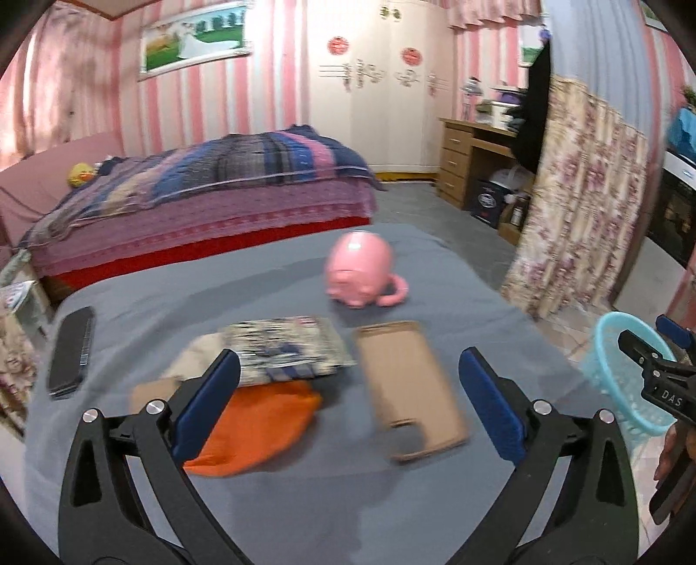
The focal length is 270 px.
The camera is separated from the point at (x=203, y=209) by 1.018 m.
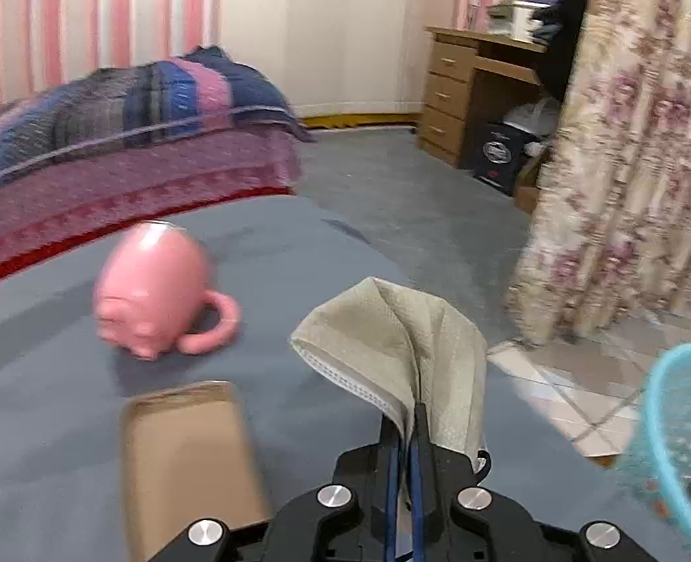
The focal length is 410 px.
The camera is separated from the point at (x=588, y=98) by 0.624 m.
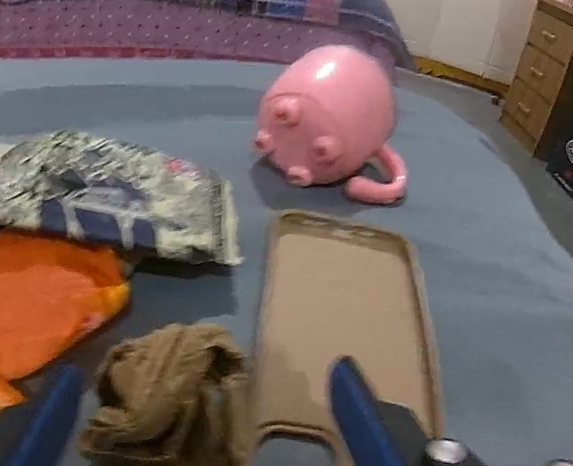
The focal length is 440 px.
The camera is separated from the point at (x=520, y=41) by 2.377 m.
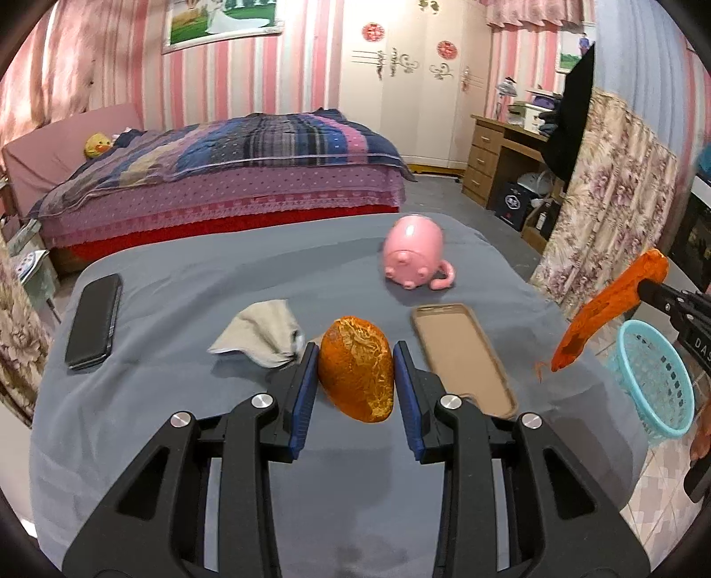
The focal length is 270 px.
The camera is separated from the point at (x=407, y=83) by 2.032 m.
